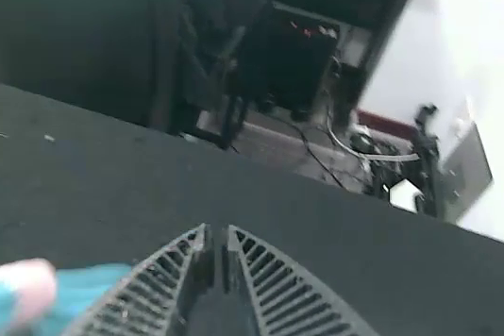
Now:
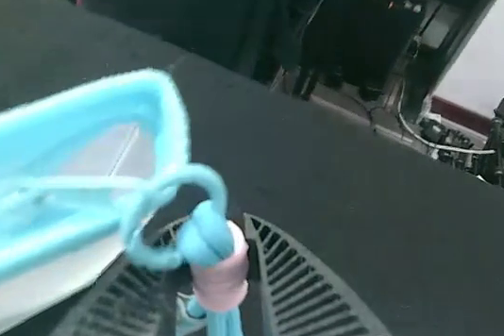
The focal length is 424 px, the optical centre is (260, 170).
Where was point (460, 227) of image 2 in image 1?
[361, 251]
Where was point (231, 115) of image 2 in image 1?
[135, 170]
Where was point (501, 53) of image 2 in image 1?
[412, 65]
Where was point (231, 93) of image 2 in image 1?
[135, 147]
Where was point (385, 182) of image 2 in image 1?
[290, 217]
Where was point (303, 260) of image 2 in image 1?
on the gripper
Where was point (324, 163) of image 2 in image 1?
[230, 207]
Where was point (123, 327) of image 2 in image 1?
on the gripper
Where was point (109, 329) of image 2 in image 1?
on the gripper
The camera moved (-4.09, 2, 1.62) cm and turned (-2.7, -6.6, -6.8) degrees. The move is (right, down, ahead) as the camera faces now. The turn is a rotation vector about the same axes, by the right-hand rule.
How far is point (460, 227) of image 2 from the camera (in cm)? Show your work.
In image 1: (361, 251)
Lens distortion: small
Corrected for the turn = (361, 251) rotated by (2.7, 6.6, 6.8) degrees = (404, 247)
Parallax in x = 404 - 460 = -56 px
Pixels from centre = 404 - 260 = 144 px
Depth = (focal length × move right - pixels from centre × move ahead) / parallax = (424 × (-4.09) - 144 × 1.62) / (-56) = (-1734.16 - 233.28) / (-56) = -1967.44 / (-56) = 35.1 cm
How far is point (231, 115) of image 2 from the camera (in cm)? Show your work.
In image 1: (135, 170)
Lens distortion: small
Corrected for the turn = (135, 170) rotated by (2.7, 6.6, 6.8) degrees = (188, 139)
Parallax in x = 188 - 231 = -43 px
Pixels from centre = 188 - 260 = -72 px
Depth = (focal length × move right - pixels from centre × move ahead) / parallax = (424 × (-4.09) - (-72) × 1.62) / (-43) = (-1734.16 - (-116.64)) / (-43) = -1617.52 / (-43) = 37.6 cm
